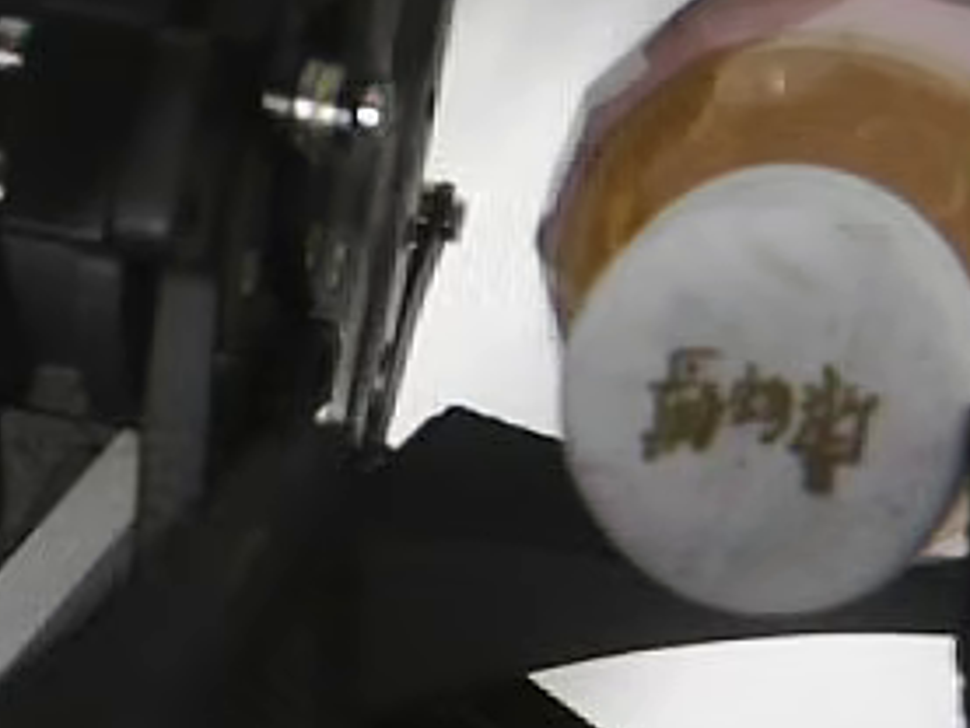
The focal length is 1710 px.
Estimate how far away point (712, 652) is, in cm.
36.0
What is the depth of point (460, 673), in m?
0.183
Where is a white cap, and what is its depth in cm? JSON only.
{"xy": [779, 362], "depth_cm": 11.9}
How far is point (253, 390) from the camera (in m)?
0.189
